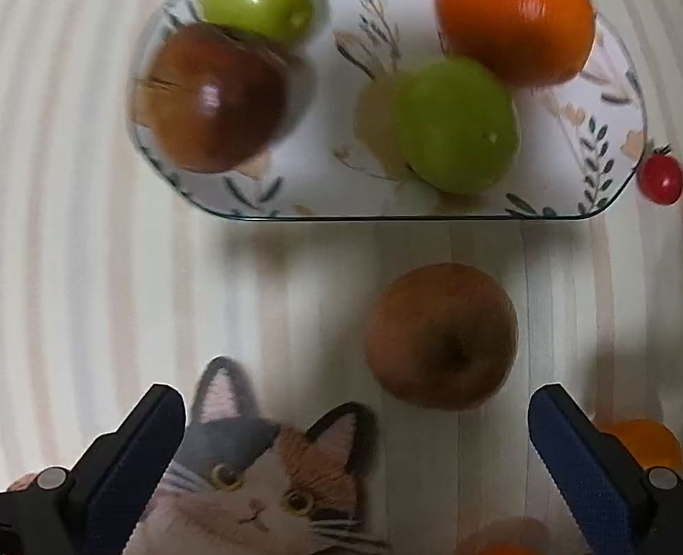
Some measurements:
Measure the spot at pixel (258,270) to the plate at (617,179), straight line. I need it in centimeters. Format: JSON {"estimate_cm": 18.7}
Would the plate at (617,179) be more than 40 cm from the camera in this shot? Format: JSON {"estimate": false}
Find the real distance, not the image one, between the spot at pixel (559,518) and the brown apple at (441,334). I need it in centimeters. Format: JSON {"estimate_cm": 16.3}
